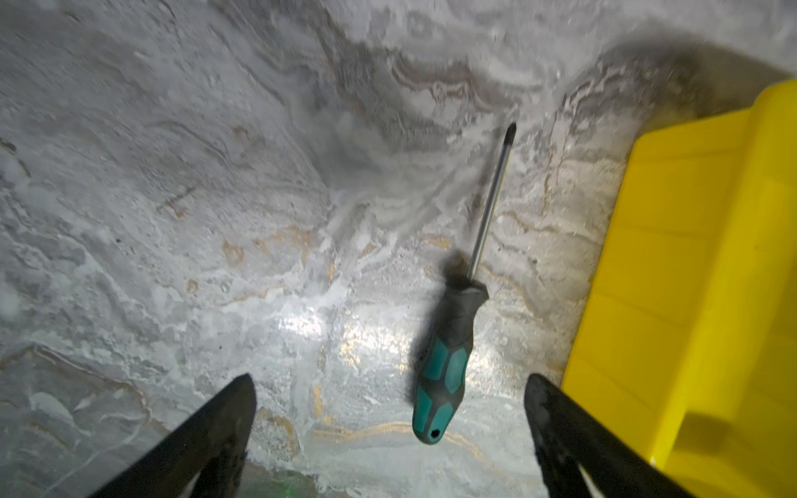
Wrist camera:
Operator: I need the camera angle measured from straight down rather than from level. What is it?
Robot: 12 degrees
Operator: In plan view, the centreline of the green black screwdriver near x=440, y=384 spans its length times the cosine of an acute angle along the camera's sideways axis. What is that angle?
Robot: 74 degrees
